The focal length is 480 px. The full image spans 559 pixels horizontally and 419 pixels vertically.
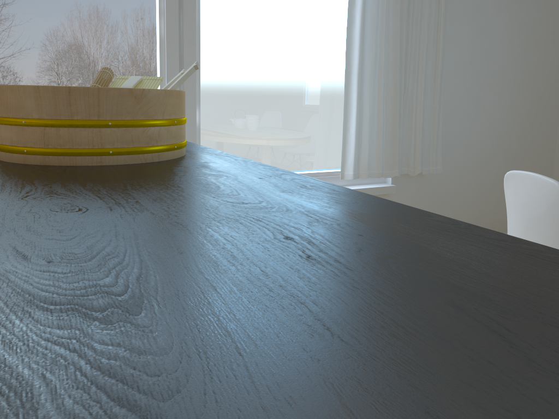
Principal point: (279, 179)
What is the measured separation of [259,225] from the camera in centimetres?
48

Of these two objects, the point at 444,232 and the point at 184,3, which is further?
the point at 184,3

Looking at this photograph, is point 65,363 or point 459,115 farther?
point 459,115

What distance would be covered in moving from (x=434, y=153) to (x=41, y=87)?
2.71 m

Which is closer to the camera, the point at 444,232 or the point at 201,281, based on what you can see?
the point at 201,281

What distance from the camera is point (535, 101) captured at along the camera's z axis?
367cm

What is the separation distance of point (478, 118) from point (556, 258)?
327cm

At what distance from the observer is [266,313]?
29 centimetres

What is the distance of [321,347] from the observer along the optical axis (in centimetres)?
25

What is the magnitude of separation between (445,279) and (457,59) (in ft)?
10.5

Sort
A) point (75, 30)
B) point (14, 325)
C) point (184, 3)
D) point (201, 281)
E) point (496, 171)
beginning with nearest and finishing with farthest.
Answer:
1. point (14, 325)
2. point (201, 281)
3. point (75, 30)
4. point (184, 3)
5. point (496, 171)

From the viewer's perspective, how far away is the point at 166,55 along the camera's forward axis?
238 centimetres

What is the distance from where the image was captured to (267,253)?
397 mm

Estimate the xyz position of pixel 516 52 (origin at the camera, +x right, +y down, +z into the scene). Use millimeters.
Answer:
(1709, -913, 3488)

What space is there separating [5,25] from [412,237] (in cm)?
219

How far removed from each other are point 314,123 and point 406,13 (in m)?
0.84

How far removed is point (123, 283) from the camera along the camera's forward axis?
325mm

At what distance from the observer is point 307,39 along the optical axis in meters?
2.77

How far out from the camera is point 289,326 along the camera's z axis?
27 cm

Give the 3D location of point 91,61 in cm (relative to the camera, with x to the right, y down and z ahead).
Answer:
(-87, -55, 225)

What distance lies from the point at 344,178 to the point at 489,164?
136cm

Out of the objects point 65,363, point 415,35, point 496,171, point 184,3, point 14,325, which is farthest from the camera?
point 496,171

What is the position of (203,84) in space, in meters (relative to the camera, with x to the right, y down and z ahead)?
(-0.39, -0.49, 2.52)
